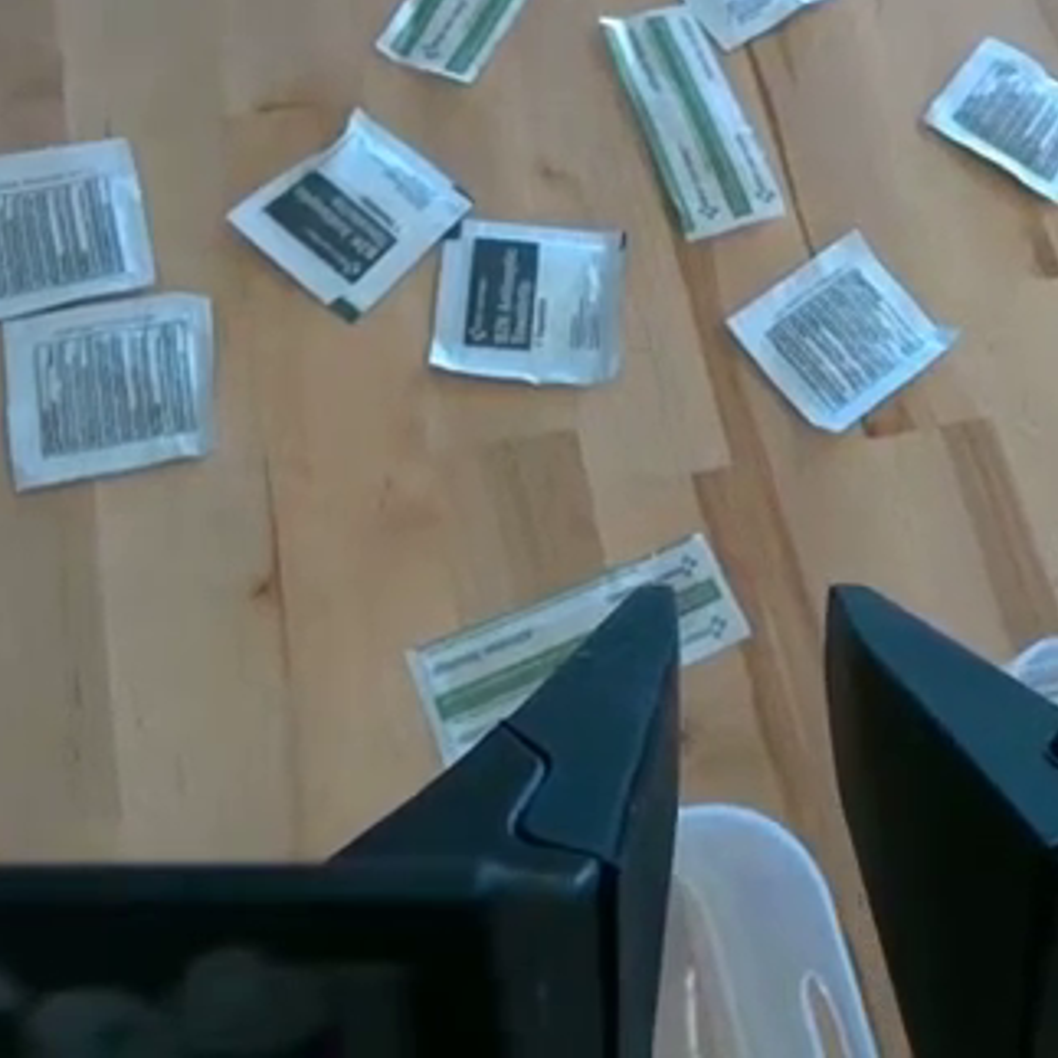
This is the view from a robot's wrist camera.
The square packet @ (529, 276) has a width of 56 mm.
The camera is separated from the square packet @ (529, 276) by 328 mm.
